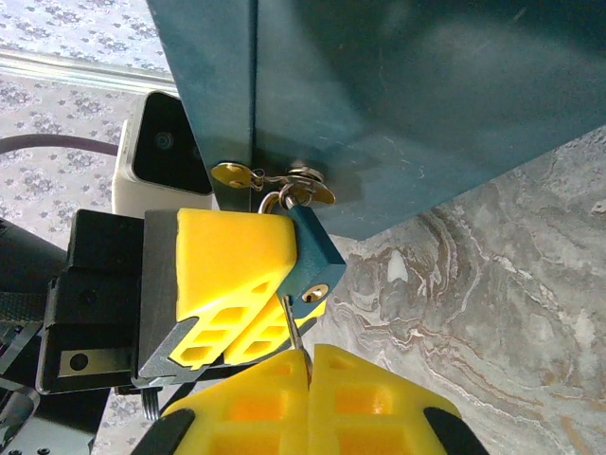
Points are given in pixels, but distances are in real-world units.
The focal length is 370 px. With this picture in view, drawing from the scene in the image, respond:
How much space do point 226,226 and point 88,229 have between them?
66 millimetres

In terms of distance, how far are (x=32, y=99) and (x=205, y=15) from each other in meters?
0.852

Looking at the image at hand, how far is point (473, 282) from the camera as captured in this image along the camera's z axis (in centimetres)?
14.3

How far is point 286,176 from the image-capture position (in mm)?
114

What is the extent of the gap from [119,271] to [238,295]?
0.202 feet

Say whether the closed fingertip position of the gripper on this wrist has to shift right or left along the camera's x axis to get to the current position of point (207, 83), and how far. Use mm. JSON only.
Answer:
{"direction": "left", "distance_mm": 20}

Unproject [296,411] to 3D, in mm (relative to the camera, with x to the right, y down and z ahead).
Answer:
(-1, 32, 64)

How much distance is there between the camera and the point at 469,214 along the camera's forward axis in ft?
0.487

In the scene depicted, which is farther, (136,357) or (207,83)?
(136,357)

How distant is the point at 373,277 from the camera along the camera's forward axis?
228 mm

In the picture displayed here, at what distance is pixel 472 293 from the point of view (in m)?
0.143

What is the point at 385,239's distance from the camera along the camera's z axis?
8.45 inches

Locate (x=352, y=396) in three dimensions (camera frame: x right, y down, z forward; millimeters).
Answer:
(9, 33, 72)

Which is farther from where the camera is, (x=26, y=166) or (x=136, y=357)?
(x=26, y=166)

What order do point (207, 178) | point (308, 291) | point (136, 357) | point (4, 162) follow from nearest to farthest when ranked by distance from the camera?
point (308, 291) → point (136, 357) → point (207, 178) → point (4, 162)

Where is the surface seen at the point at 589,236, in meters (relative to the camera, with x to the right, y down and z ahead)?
(0.078, 0.003, 0.101)

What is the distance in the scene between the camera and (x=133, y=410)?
0.647m

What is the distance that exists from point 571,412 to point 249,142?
0.117 meters

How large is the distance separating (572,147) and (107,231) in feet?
0.511

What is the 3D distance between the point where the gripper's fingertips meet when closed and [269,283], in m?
0.024

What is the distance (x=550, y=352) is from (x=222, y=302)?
0.098 meters

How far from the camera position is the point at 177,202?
0.159 m

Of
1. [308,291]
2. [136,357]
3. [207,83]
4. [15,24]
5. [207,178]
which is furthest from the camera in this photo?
[15,24]

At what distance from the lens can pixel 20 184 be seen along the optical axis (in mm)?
676

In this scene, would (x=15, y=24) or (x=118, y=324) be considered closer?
(x=118, y=324)

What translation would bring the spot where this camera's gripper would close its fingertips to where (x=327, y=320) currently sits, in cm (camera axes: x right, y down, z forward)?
(1.7, 4.1, 21.1)

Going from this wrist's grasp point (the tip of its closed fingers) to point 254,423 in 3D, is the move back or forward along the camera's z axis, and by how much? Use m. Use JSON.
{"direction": "back", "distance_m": 0.034}
